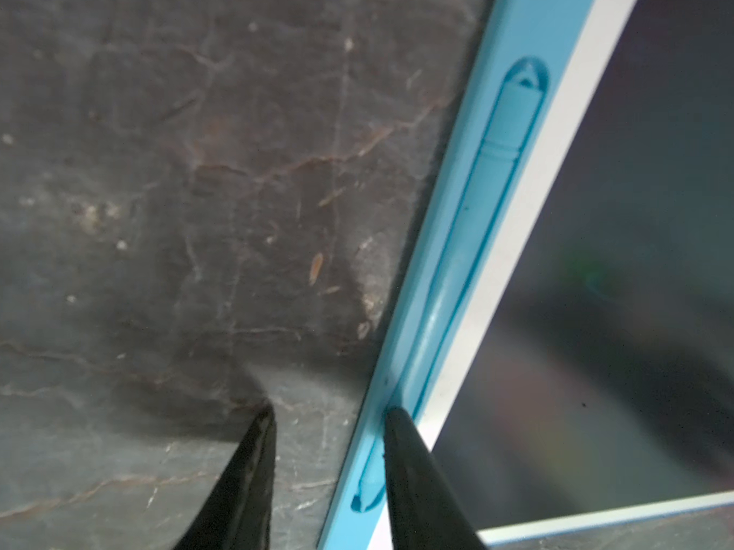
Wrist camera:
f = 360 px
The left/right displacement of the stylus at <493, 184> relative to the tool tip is 3.5 centimetres to the right.
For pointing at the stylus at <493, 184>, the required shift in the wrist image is up.
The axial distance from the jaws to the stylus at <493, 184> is 0.9 centimetres.
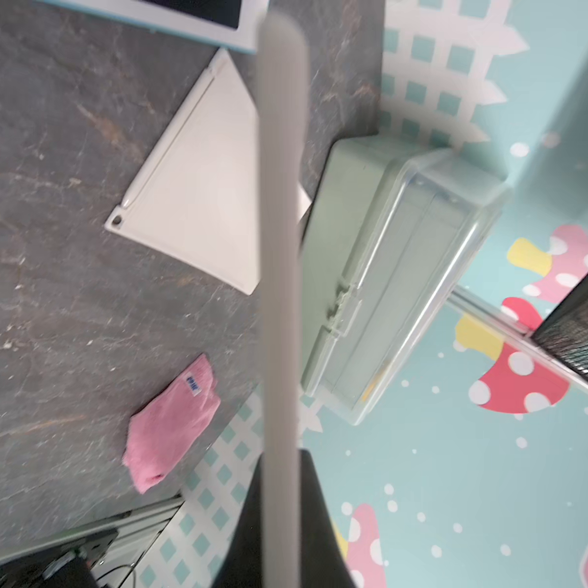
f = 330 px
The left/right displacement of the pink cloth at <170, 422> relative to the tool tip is 14.6 centimetres to the left.
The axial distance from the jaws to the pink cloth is 25.0 centimetres.
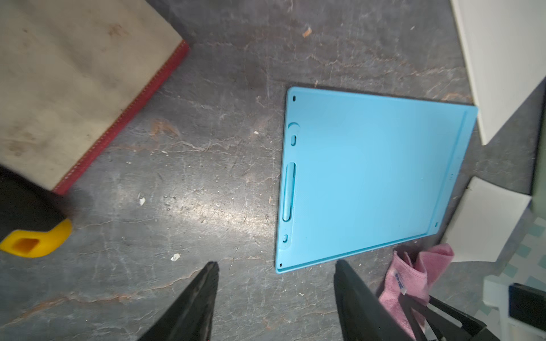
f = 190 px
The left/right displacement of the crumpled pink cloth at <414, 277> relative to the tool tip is 20.3 centimetres to the right.
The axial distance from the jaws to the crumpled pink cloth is 11.5 centimetres.
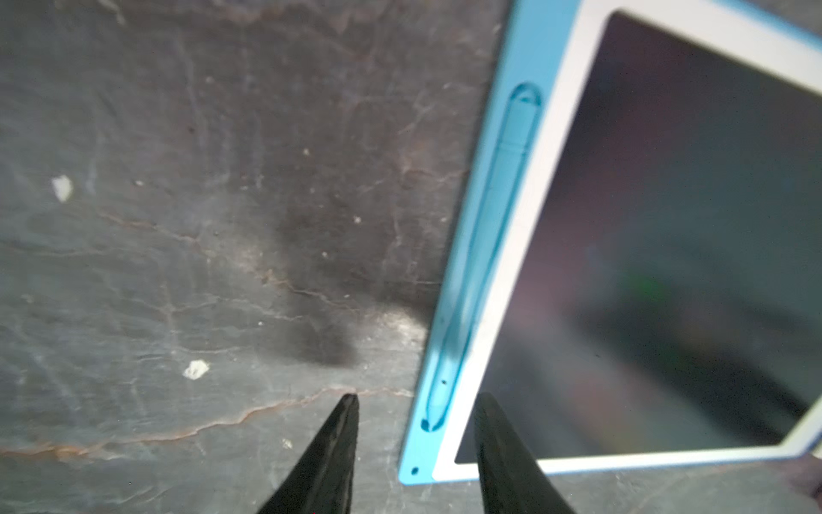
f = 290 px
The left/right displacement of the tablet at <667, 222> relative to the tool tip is 9.0 centimetres to the right.
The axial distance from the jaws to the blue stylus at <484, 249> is 2.3 centimetres.
